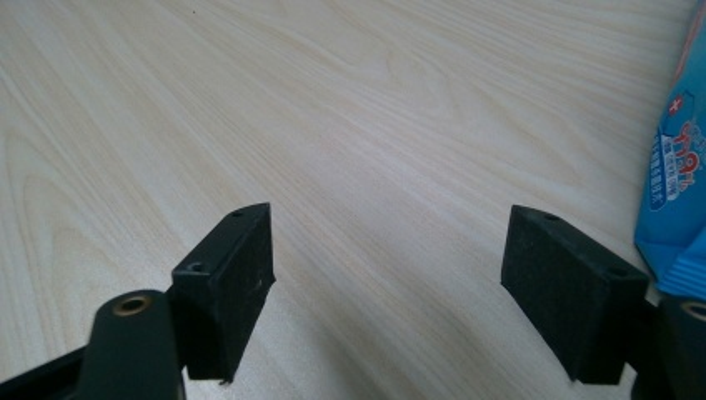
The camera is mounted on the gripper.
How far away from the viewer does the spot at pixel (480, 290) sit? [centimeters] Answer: 12.6 centimeters
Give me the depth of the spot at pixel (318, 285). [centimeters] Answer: 13.2 centimeters
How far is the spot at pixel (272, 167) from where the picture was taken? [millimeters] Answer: 165 millimeters
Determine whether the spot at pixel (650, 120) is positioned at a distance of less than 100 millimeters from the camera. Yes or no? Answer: no
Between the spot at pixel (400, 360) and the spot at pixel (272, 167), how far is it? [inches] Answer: 3.8 inches
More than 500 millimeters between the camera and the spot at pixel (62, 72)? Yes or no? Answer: no
